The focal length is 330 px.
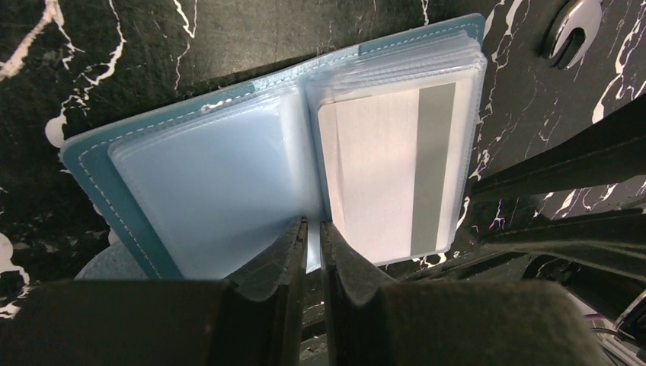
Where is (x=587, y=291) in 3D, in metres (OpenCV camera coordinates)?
(0.294, 0.115, 0.353)

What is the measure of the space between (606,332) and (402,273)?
10.88 inches

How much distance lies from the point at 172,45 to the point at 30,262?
8.5 cm

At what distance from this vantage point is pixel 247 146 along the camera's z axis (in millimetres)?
113

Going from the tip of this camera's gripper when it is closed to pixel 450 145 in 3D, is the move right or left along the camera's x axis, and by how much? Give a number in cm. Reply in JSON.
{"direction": "right", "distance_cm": 5.4}

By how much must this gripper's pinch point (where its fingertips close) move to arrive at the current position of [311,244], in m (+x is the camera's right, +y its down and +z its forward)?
(0.000, 0.009, 0.002)

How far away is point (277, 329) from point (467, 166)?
0.359 feet

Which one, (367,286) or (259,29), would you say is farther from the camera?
(259,29)

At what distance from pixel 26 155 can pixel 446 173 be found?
0.142 m

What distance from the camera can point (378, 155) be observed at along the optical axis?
0.403 ft

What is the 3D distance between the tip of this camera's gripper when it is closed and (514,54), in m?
0.133

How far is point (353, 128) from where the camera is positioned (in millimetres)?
114

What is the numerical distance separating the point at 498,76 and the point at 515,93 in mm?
22

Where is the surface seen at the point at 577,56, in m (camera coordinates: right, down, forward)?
(0.143, -0.071, 0.179)

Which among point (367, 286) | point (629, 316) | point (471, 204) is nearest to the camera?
point (367, 286)

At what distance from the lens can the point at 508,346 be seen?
0.098 feet

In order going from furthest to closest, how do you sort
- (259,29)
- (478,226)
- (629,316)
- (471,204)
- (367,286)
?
(629,316) > (478,226) > (471,204) > (259,29) > (367,286)

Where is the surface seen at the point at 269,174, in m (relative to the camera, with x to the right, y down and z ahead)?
(-0.018, -0.004, 0.122)

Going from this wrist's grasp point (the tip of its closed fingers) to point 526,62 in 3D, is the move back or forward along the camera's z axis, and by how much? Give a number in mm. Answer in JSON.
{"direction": "forward", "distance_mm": 22}

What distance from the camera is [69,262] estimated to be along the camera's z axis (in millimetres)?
113

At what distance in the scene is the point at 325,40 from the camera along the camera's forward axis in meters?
0.116

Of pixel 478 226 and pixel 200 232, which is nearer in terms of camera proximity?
pixel 200 232

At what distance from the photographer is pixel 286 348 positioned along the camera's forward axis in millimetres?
79

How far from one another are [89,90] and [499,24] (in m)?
0.166

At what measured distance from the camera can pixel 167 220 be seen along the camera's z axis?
0.372 feet

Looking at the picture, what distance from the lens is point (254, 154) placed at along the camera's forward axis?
116mm
